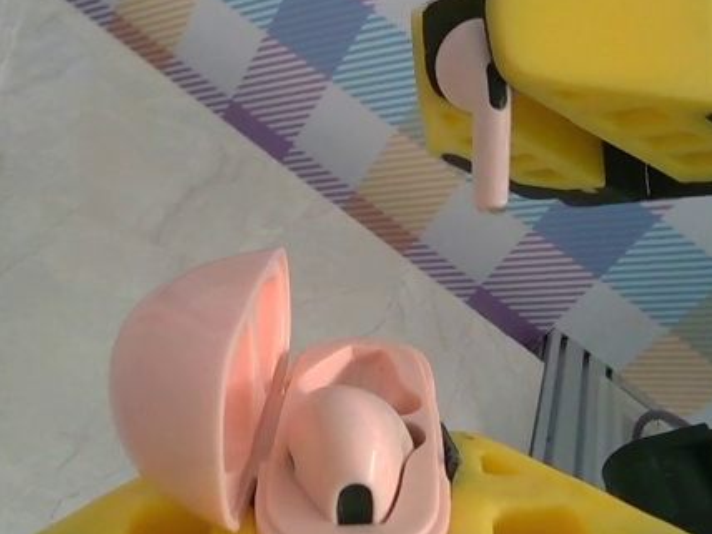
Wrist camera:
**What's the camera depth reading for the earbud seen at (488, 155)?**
approx. 105 millimeters

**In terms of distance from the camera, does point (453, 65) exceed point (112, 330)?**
no

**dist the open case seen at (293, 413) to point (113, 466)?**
approx. 319 millimeters

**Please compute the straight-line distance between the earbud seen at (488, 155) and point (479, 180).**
approx. 4 millimeters

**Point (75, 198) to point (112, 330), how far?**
approx. 122 millimeters

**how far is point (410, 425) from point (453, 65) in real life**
approx. 61 millimeters

